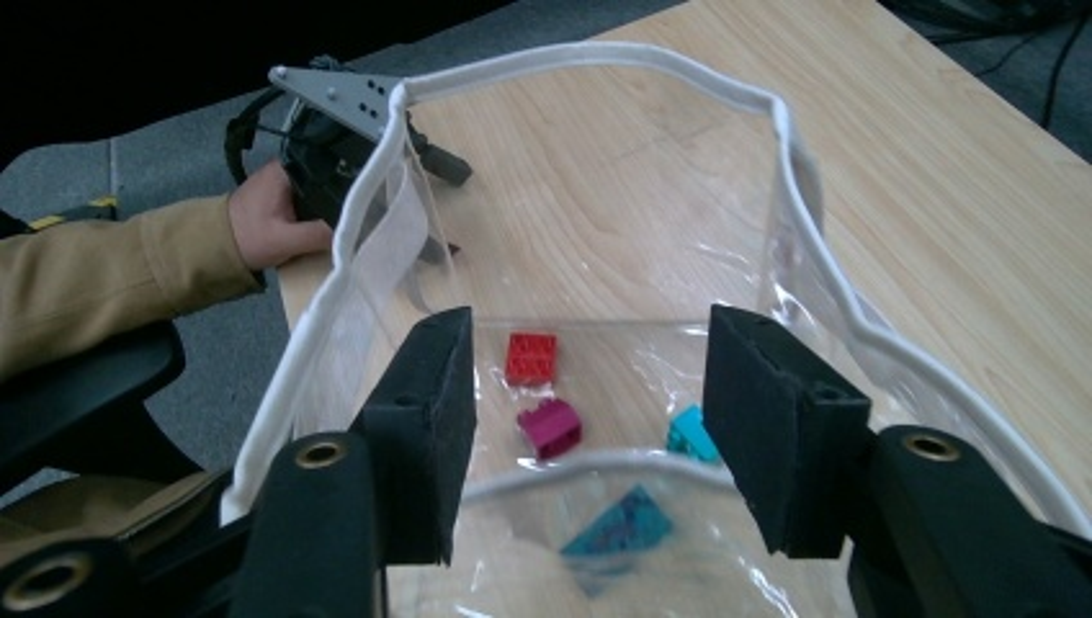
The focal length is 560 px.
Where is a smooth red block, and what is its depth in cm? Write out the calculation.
Position in the image: (552, 428)
Edge pixels: (539, 404), (566, 451)
Apparent size = √((566 − 539)² + (451 − 404)²) = 54 px
Physical size ≈ 3.3 cm
Distance from the camera = focal length × physical size ÷ apparent size = 560 × 3.3 ÷ 54 = 34.2 cm
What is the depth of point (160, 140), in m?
1.521
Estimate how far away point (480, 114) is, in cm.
51.0
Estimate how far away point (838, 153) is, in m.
0.447
